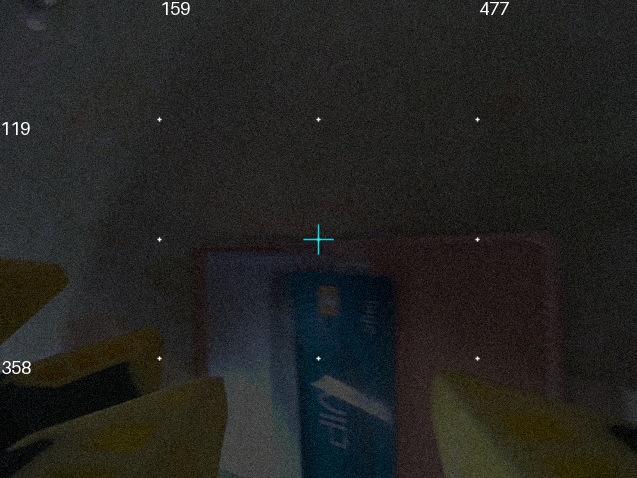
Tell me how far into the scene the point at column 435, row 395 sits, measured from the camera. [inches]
The camera is 3.7 in from the point at column 435, row 395.

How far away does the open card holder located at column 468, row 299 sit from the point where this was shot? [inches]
Maybe 5.0 in.

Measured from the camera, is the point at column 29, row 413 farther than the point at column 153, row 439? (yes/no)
Yes

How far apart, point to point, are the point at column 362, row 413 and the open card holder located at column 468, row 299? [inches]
They're about 2.3 in apart.

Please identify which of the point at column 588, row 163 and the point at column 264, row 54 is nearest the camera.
The point at column 588, row 163, it seems.

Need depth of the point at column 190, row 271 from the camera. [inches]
8.2 in, roughly.

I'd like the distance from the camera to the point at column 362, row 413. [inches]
5.6 in.

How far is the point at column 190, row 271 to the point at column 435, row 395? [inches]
About 5.9 in.

